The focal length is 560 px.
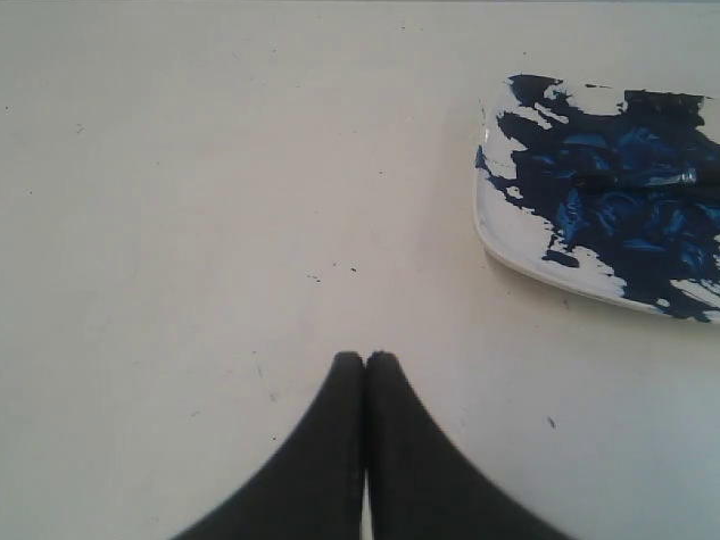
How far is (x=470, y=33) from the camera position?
1.848 ft

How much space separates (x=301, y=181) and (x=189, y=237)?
0.087 m

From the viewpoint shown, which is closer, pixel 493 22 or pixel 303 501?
pixel 303 501

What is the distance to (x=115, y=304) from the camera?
0.992ft

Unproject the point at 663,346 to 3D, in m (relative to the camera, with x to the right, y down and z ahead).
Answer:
(0.152, 0.038, 0.285)

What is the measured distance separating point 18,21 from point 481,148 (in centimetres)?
51.0

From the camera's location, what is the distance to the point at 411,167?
1.299ft

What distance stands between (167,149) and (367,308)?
212 millimetres

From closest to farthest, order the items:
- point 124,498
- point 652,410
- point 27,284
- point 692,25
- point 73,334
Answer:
point 124,498 → point 652,410 → point 73,334 → point 27,284 → point 692,25

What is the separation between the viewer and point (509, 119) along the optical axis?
1.367ft

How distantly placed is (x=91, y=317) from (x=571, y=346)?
0.810ft

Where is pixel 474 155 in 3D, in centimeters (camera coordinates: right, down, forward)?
(8.5, -8.5, 41.0)

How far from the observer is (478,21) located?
58.4 centimetres

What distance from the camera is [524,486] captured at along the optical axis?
0.773ft

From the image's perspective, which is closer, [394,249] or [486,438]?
[486,438]

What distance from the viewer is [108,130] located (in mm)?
429

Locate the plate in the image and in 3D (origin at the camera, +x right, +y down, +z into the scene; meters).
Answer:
(504, 229), at (0.087, -0.025, 0.336)

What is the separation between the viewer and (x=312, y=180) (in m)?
0.384
